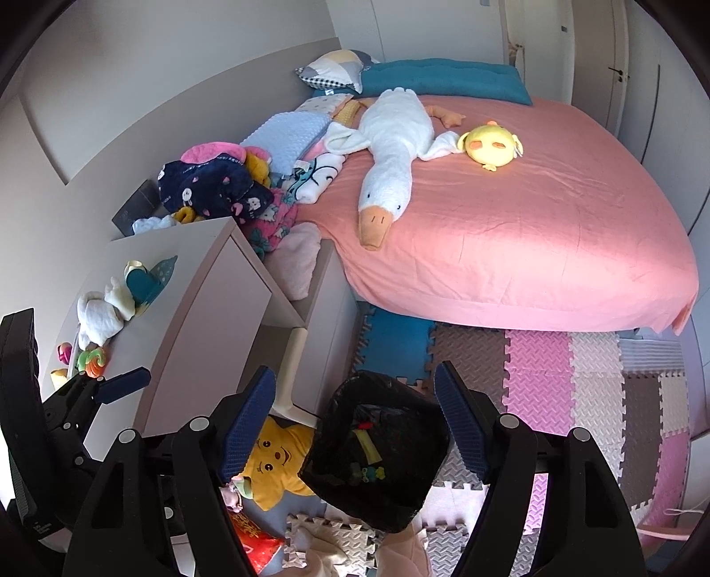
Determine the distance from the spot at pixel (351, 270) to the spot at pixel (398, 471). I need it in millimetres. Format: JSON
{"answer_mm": 643}

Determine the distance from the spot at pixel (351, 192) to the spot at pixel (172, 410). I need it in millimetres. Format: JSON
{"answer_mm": 713}

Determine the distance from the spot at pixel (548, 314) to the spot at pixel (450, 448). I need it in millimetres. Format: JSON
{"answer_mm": 561}

